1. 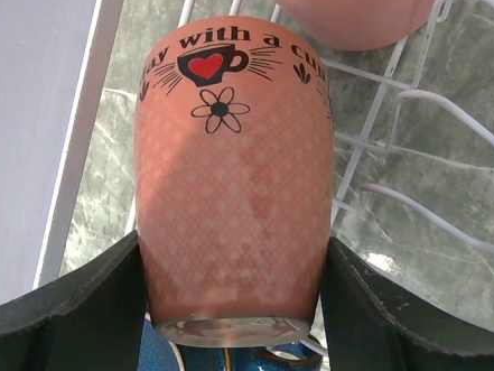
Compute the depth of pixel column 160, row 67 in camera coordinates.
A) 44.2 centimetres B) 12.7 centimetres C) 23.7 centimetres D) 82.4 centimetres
B

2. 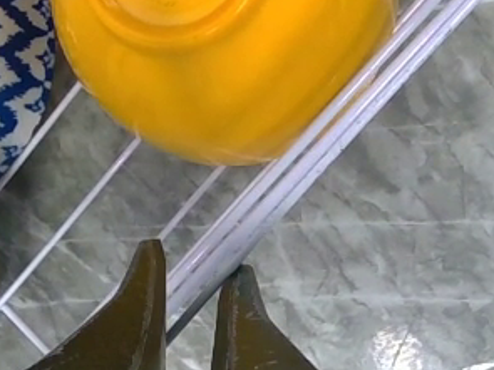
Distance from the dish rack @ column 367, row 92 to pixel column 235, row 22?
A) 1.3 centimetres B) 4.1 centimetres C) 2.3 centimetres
B

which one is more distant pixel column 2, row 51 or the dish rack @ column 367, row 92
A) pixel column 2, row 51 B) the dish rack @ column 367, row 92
A

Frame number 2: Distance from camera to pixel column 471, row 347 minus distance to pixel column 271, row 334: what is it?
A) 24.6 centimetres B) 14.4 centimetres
B

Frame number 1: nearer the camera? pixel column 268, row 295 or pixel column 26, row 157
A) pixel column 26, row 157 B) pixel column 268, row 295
B

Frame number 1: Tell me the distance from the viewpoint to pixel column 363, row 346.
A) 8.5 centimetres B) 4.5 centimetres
A

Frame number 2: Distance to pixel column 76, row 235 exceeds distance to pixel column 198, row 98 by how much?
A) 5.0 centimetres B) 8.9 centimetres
B

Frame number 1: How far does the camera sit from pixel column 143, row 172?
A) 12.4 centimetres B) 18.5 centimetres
A

